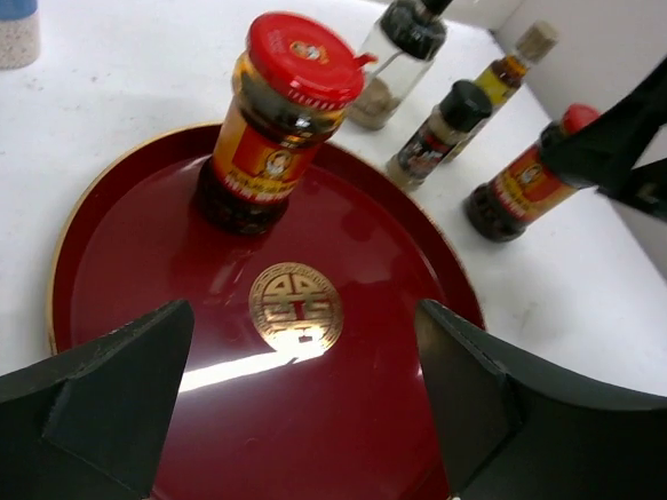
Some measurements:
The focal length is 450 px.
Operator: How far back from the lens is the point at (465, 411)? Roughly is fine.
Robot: 10 centimetres.
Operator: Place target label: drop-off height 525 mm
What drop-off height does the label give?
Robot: 525 mm
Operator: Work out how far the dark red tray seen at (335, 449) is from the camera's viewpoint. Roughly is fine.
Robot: 27 centimetres.
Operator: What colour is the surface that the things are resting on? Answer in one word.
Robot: White
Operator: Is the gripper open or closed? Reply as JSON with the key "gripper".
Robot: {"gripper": "open"}
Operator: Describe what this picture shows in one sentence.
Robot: A gripper's dark jaws reach over a round dark red tray with a gold emblem and a red-lidded jar on it, while more jars and bottles stand nearby on a white surface.
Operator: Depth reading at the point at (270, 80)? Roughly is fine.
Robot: 22 centimetres.
